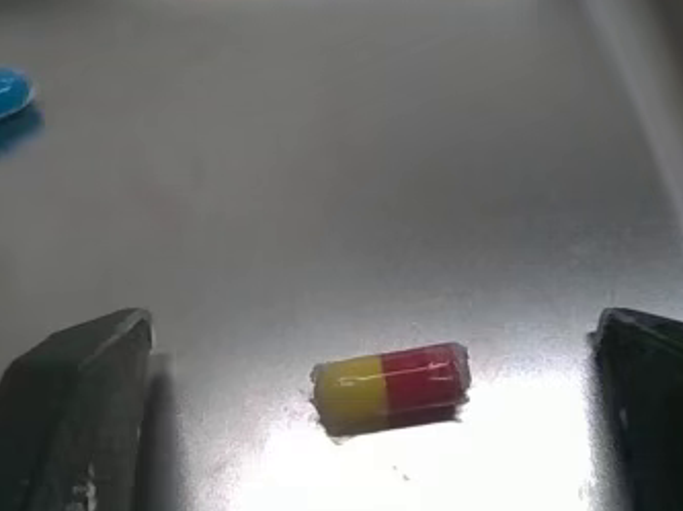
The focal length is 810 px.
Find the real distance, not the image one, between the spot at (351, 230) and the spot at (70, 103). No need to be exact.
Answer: 5 centimeters
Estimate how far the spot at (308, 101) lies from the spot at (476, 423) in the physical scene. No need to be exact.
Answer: 6 centimeters
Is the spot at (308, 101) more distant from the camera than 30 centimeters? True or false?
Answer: false
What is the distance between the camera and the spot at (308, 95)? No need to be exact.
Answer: 13 centimeters
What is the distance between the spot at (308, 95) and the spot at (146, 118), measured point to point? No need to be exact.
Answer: 3 centimeters
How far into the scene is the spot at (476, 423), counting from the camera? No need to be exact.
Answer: 10 centimeters
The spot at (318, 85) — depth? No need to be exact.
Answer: 13 centimeters
